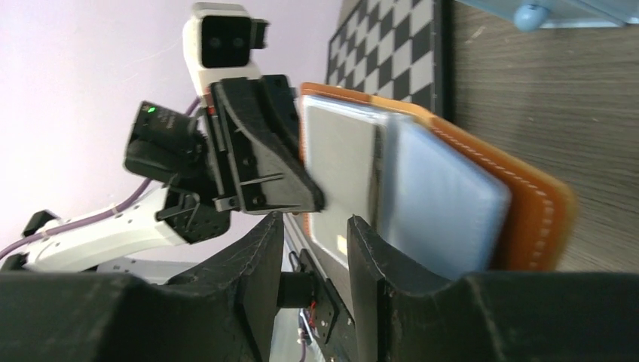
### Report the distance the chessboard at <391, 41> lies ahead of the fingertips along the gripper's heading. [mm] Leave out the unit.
324

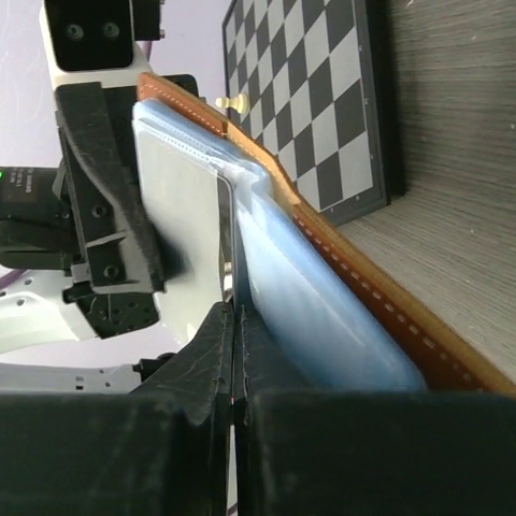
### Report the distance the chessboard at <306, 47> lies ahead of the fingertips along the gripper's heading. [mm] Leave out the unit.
276

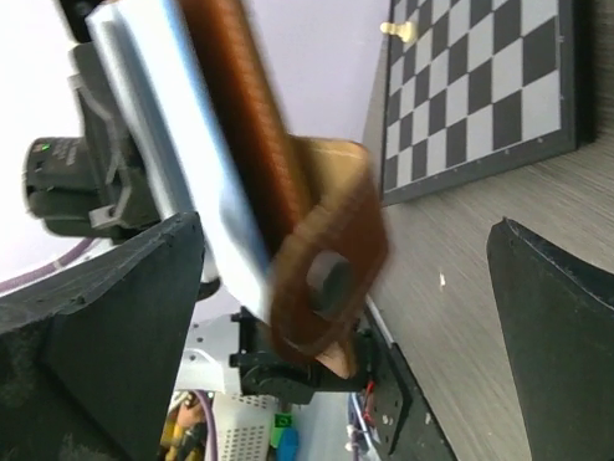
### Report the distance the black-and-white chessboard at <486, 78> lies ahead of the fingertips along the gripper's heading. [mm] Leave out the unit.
213

